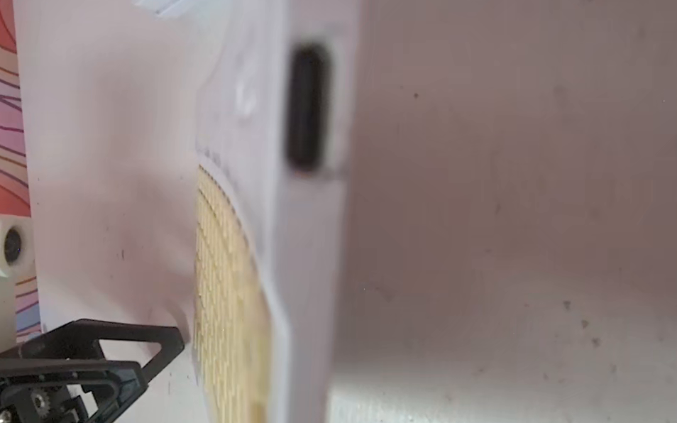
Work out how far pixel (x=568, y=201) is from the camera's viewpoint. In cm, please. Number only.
14.5
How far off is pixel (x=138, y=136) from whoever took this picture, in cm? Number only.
33.2
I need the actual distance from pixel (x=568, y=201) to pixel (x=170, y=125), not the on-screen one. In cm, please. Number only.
23.5
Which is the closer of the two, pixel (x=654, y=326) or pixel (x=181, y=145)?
pixel (x=654, y=326)
